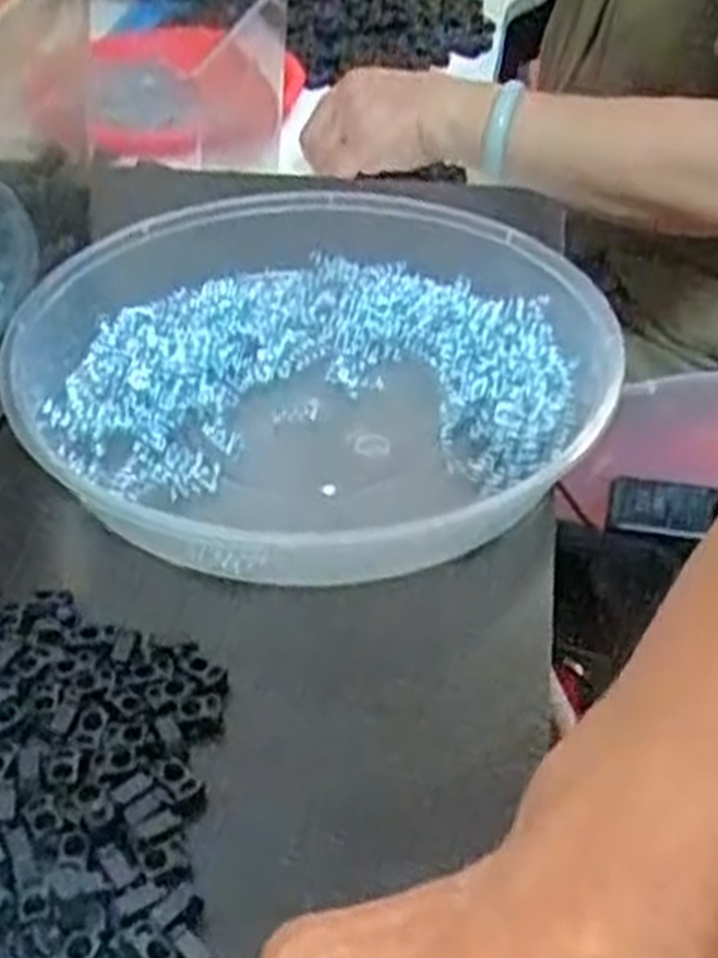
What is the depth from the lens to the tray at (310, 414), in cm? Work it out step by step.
Edges: (0, 379), (624, 379)
Real size parallel to the image plane ≈ 25.2 cm
Size in the image = 624 - 0 = 624 px
Focal length ≈ 1080 px
Distance from the camera = focal length × real size / size in the image = 1080 × 25.2 / 624 = 43.6 cm
